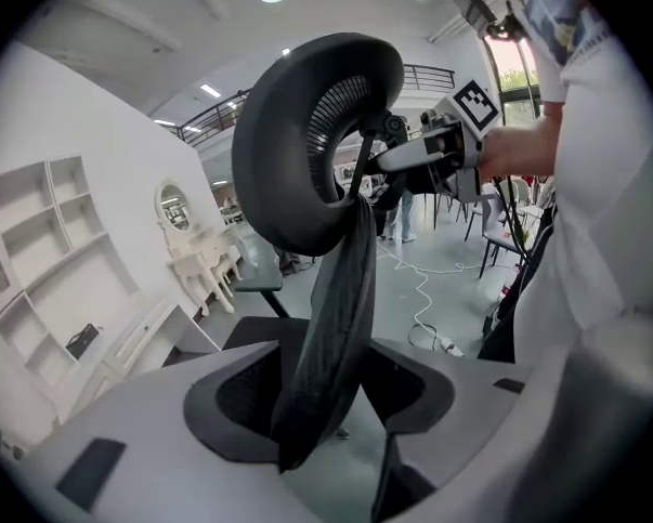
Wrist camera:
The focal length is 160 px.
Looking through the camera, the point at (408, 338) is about 96 centimeters away.
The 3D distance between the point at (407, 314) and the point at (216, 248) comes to 194 centimeters.
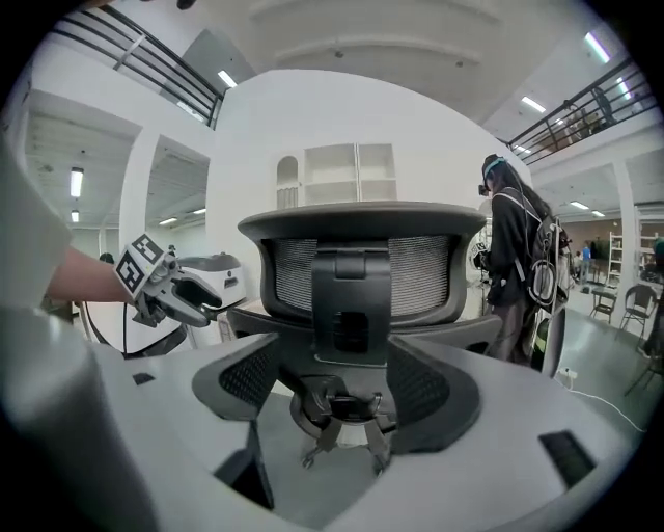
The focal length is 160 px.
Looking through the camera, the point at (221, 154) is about 146 centimeters away.
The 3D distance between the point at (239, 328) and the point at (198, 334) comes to 118 centimeters.
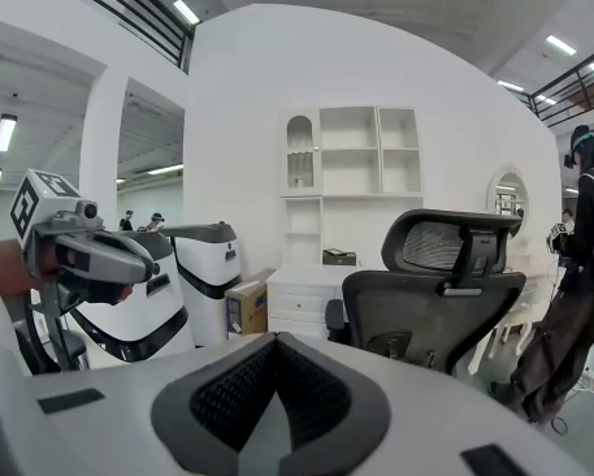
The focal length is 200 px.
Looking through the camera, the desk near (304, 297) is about 105 centimeters away.
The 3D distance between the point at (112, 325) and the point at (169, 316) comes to 28 centimeters.
